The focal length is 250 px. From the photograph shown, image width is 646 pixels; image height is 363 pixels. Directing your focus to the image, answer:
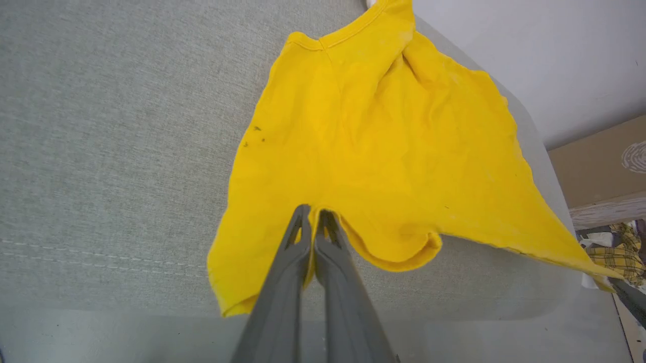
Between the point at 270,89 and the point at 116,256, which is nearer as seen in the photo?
the point at 116,256

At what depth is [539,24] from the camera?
593 mm

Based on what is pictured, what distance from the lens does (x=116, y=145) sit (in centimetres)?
14.6

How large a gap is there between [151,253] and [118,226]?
0.024 meters

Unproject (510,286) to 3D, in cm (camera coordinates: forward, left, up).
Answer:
(34.1, -26.6, -15.9)

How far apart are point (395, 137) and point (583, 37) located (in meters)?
0.789

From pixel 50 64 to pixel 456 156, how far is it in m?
0.345

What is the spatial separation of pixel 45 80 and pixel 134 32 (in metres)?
0.060

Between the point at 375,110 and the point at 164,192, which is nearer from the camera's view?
the point at 164,192

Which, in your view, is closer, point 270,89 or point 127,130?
point 127,130

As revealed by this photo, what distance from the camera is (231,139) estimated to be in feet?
0.586

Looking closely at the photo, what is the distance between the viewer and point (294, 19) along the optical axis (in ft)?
0.777

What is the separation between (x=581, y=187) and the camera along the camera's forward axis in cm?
86.2

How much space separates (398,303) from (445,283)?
7.3 centimetres

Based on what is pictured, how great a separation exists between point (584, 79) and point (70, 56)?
114.1cm

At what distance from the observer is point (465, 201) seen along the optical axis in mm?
259

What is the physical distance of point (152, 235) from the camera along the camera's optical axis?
15.1 centimetres

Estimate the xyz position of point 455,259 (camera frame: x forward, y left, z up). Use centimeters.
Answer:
(28.5, -15.4, -9.9)

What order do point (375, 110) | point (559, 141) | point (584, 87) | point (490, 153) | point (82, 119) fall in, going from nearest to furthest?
point (82, 119) < point (375, 110) < point (490, 153) < point (584, 87) < point (559, 141)

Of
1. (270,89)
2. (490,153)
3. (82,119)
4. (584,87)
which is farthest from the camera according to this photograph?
(584,87)

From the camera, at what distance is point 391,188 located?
0.214 metres

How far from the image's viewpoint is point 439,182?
24.9 cm

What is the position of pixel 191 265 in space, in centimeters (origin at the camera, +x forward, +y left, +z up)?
(16.0, 8.5, -6.0)
